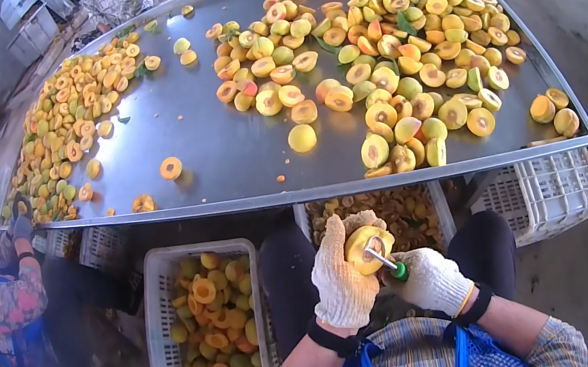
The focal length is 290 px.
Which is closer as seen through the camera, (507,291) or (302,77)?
(507,291)

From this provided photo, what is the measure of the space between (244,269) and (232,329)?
18.0 cm

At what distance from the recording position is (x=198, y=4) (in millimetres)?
1098

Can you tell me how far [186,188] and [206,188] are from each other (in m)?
0.07

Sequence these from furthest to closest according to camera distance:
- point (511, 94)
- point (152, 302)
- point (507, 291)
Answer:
point (152, 302)
point (511, 94)
point (507, 291)

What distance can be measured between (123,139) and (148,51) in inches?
17.31

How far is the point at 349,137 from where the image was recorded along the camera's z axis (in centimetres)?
63.6

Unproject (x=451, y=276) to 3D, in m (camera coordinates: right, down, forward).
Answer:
(0.205, 0.130, 0.336)

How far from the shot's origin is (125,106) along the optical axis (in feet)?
2.93

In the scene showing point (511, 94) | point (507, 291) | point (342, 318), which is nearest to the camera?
point (342, 318)

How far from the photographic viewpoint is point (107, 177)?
0.79 metres

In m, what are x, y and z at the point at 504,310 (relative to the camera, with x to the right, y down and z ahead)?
(0.266, 0.177, 0.282)

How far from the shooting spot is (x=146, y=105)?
852mm

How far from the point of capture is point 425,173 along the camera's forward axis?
0.47 meters

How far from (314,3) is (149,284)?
1042 millimetres

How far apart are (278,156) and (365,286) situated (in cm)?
36.8

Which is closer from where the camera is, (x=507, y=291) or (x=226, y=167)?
(x=507, y=291)

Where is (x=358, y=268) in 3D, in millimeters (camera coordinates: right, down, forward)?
(78, 109, 352)

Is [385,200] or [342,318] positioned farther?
[385,200]

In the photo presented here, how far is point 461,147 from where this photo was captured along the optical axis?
570mm

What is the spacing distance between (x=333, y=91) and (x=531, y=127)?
1.589 feet

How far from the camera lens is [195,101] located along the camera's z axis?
79.1 centimetres

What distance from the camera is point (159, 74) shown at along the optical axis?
90.7 cm
